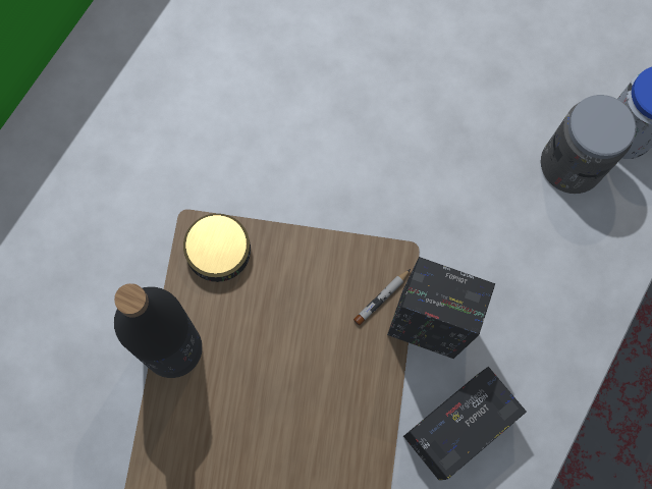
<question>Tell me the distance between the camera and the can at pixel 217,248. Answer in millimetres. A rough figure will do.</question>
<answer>approximately 1176 millimeters</answer>
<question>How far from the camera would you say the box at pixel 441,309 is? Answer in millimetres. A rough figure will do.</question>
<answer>approximately 1015 millimeters</answer>
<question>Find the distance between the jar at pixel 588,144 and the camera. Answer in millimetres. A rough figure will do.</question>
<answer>approximately 1114 millimeters</answer>
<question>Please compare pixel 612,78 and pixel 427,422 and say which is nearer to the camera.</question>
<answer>pixel 427,422</answer>
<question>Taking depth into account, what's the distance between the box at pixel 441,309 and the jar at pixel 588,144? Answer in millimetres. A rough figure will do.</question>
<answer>approximately 288 millimeters</answer>
